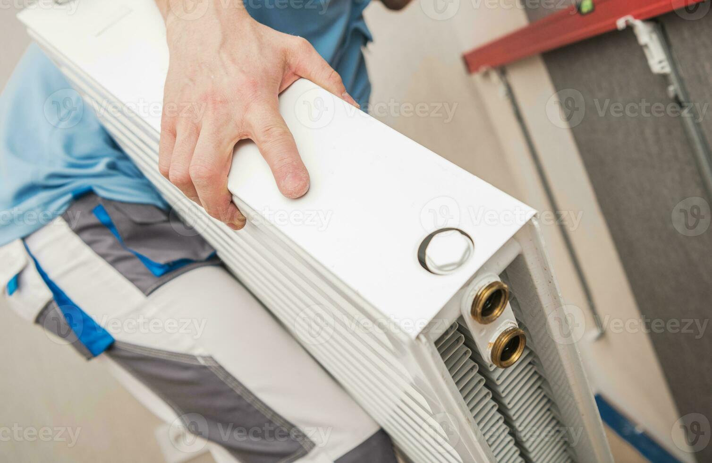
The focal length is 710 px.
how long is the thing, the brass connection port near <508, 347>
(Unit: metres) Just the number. 0.029
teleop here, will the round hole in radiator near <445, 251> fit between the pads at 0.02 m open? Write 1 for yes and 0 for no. 0
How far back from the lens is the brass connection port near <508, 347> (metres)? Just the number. 0.490
